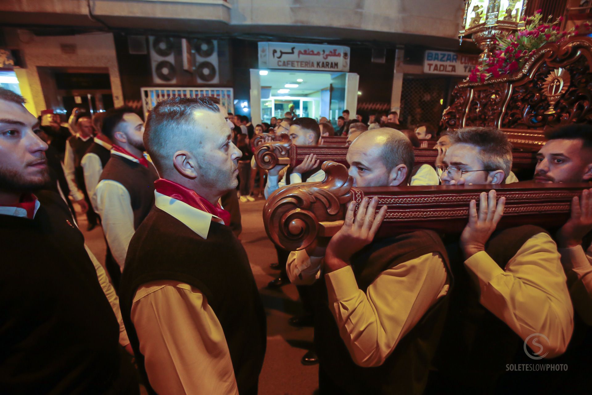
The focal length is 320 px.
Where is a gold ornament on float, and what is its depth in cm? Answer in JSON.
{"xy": [555, 87], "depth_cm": 157.9}
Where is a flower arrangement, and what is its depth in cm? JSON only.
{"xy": [523, 46], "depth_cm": 180.4}
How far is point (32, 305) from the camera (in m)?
0.822
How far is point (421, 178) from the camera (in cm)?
196.1
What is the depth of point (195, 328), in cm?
77.1
